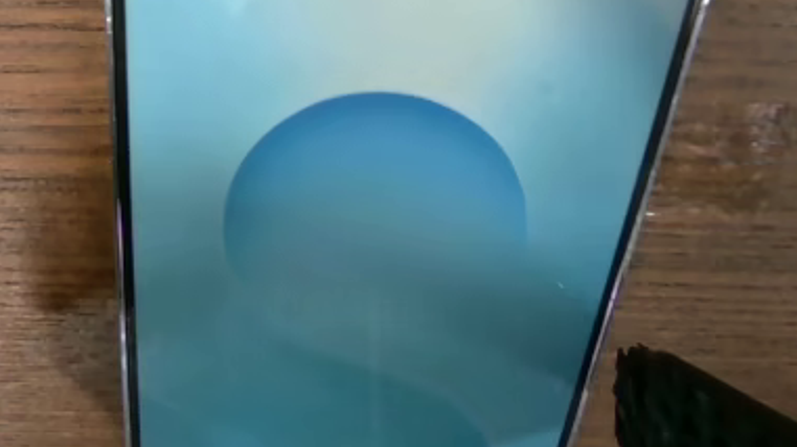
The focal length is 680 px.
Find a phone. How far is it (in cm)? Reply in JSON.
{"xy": [404, 32], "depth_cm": 8.2}
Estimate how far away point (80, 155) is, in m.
0.097
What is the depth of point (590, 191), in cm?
9.0
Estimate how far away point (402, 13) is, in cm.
8.2
